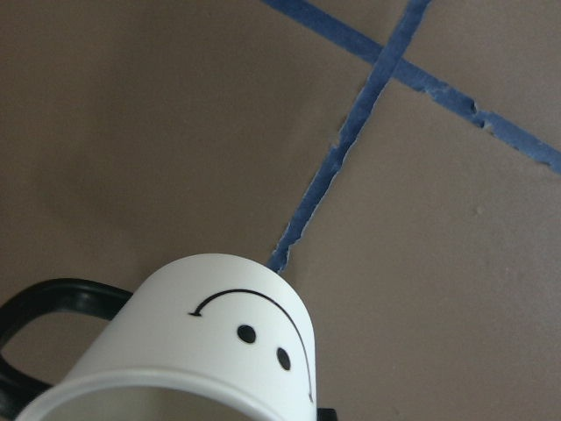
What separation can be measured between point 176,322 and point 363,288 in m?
0.131

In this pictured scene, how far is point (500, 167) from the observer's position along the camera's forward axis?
20.3cm

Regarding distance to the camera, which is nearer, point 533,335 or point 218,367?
point 218,367

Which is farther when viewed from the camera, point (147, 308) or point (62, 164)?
point (62, 164)

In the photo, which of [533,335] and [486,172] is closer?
[486,172]

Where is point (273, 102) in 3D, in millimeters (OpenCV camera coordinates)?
(-3, -52, 192)

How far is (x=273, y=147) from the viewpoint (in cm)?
19.7

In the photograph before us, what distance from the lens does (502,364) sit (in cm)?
23.0

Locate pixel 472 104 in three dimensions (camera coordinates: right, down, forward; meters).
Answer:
(0.092, -0.052, 0.195)

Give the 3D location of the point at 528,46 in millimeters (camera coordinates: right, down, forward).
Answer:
(115, -78, 189)

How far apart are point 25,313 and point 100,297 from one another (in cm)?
2.7

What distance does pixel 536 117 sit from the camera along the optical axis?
0.198 metres

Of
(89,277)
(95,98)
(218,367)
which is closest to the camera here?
(218,367)

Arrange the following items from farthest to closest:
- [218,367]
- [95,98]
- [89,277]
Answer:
[89,277], [95,98], [218,367]

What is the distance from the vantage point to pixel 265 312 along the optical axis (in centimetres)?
12.3

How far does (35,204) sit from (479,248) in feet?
0.738

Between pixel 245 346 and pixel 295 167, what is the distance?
0.366 feet

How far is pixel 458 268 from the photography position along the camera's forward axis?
0.215 meters

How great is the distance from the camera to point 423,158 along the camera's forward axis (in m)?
0.200

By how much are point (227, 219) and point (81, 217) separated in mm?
72

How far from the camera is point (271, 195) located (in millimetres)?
202

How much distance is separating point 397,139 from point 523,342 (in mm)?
137

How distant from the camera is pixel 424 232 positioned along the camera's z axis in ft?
0.688
